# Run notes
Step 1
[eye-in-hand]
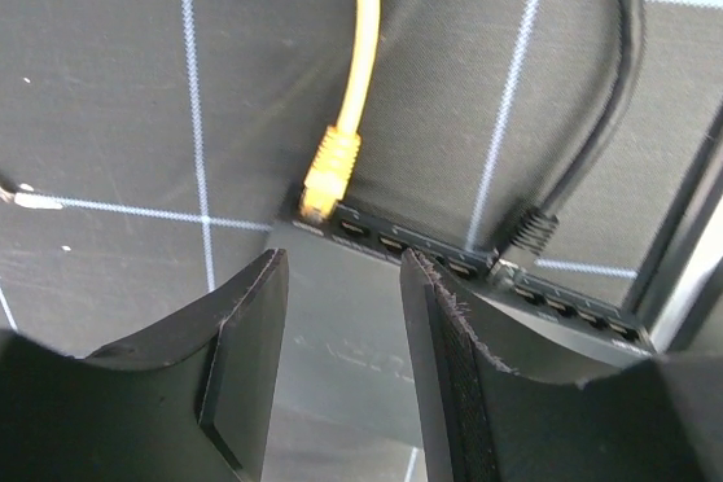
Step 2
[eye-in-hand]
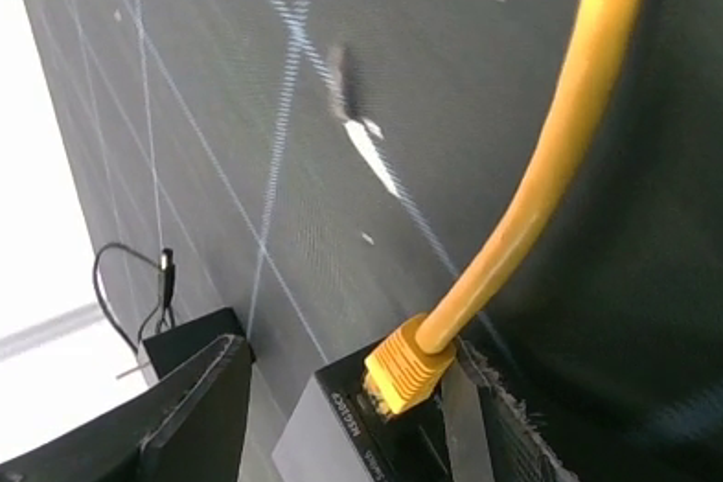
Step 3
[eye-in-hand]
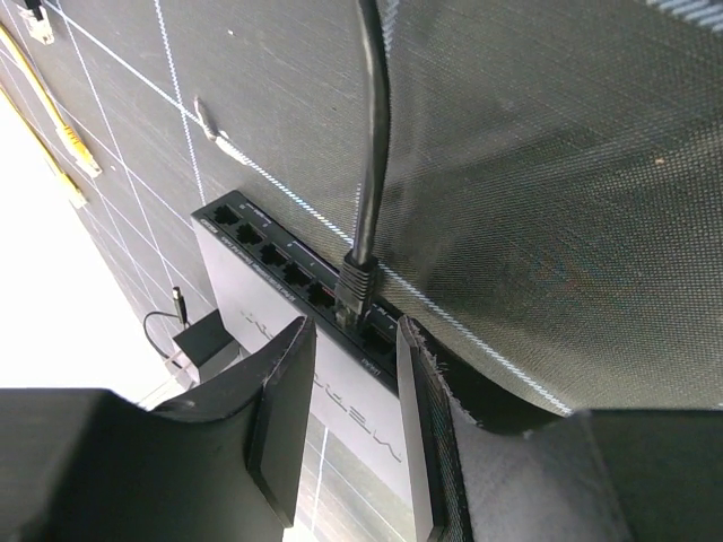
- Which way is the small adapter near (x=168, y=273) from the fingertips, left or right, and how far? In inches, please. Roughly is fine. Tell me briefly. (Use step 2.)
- Approximately 4 inches to the left.
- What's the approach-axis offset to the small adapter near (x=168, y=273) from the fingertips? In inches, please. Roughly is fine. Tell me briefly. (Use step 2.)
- 5 inches.
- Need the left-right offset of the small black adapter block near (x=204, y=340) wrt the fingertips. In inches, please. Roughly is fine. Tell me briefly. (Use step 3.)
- Roughly 5 inches to the left.
